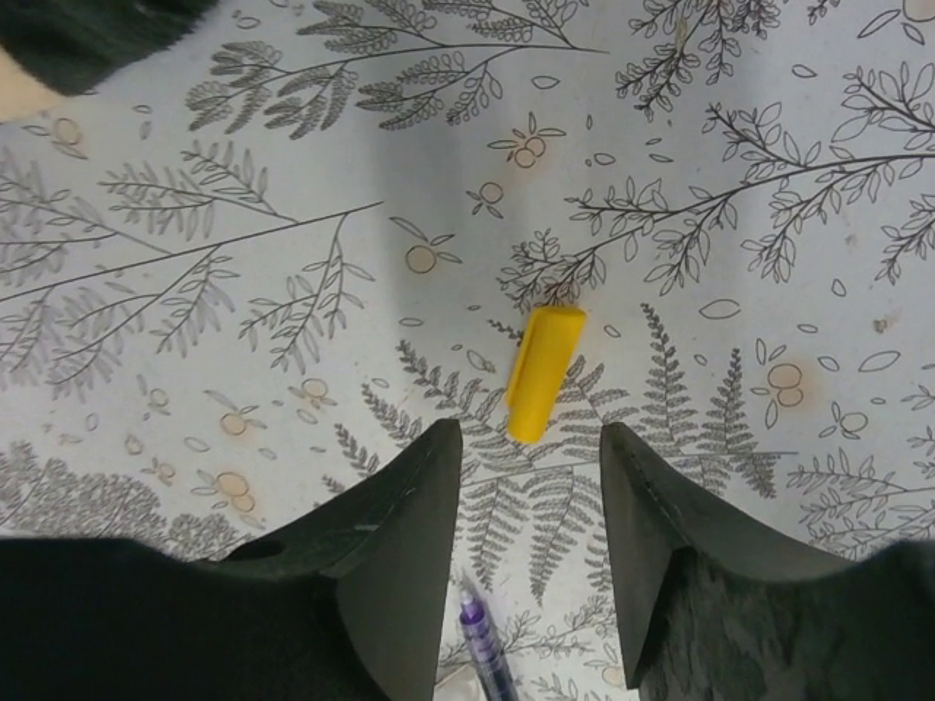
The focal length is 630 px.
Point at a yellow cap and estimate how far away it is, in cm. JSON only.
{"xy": [555, 324], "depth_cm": 17.0}
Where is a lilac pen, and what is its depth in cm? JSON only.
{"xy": [474, 612], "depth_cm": 21.5}
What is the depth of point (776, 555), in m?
0.072
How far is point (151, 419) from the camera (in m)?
0.211
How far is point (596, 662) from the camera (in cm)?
22.2
